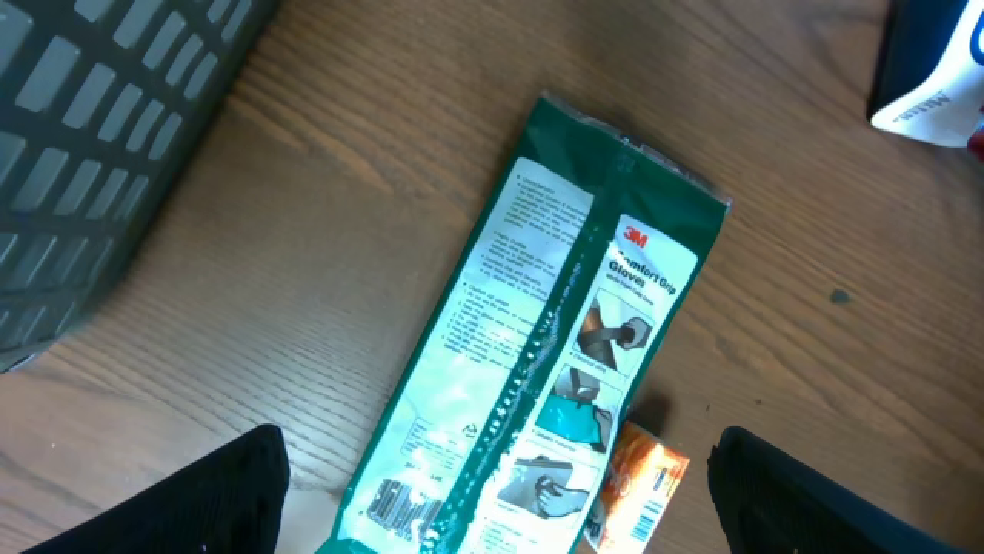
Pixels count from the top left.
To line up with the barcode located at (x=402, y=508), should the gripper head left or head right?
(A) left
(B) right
(A)
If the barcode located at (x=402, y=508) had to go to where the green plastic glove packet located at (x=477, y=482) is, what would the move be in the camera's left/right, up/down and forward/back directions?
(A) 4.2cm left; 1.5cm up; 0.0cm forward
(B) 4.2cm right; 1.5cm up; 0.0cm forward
(B)
